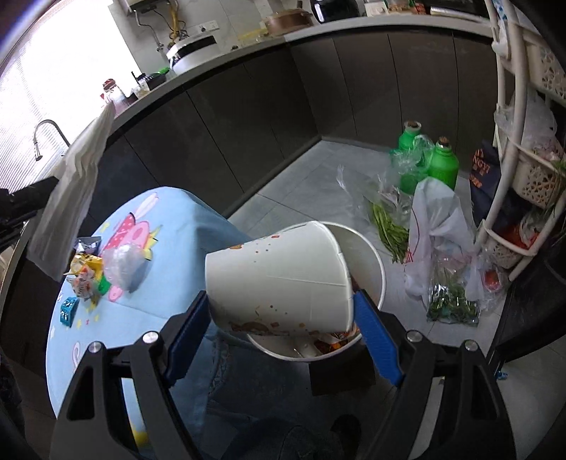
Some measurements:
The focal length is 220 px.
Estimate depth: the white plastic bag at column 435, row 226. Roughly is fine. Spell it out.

fifty-nine centimetres

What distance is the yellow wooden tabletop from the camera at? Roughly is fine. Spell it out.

can't see any yellow wooden tabletop

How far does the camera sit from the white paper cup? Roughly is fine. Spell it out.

twelve centimetres

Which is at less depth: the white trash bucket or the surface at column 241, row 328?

the surface at column 241, row 328

